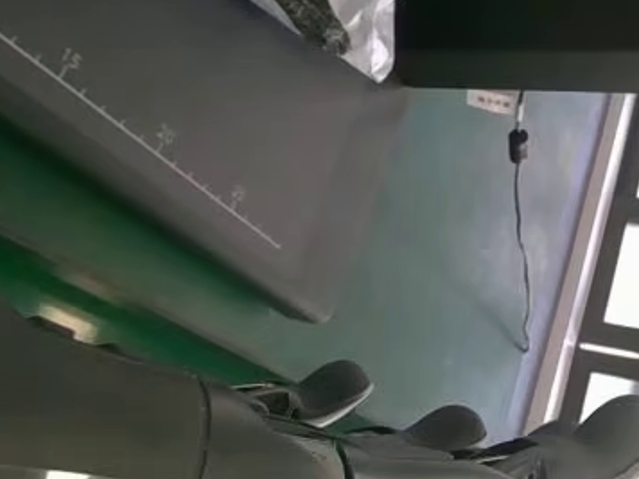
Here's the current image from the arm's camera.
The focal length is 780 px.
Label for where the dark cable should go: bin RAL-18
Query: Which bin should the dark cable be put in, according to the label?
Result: RAL-18
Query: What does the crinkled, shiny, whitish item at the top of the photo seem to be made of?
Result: Thin plastic or foil
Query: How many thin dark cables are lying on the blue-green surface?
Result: One
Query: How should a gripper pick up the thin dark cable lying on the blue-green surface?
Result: Grip it gently and lift it slowly, without yanking or sharply bending it.
Query: Tell me if the spot at (x=496, y=399) is farther away than the spot at (x=142, y=237).
Result: Yep
Query: What distance separates the spot at (x=144, y=131) from the camera (meters)? Leave out the unit.
Result: 0.314
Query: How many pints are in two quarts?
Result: Four pints
